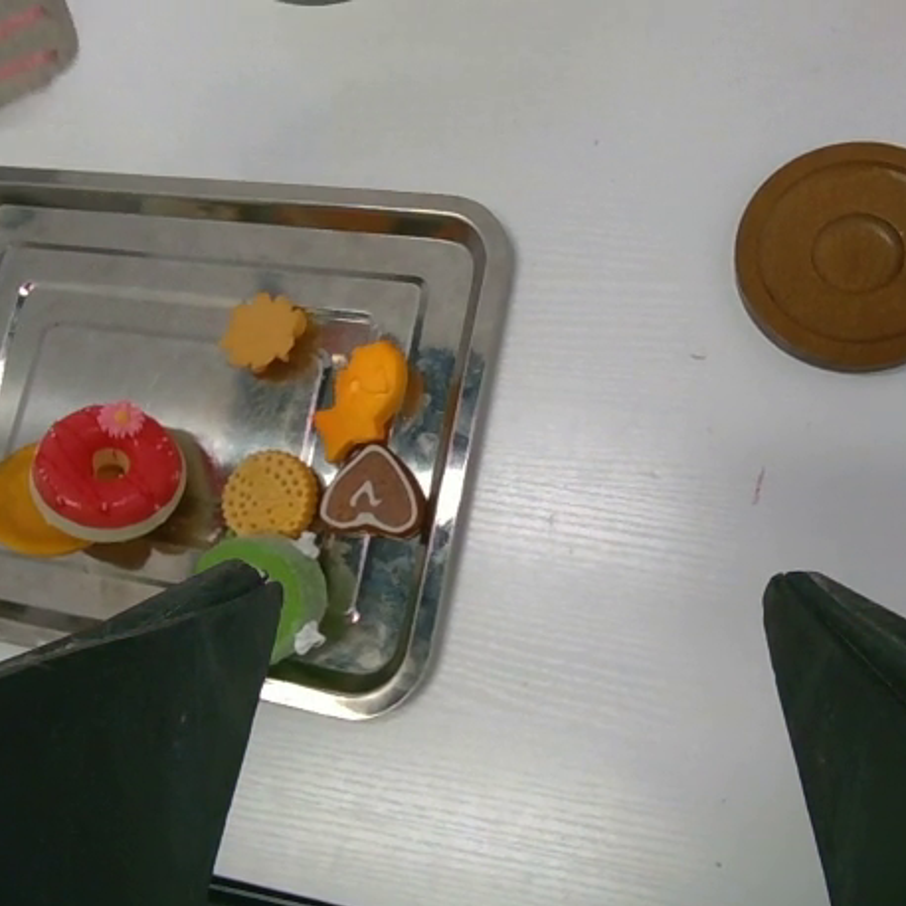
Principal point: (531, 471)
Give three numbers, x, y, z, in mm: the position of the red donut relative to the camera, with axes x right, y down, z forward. (-206, -2, 416)
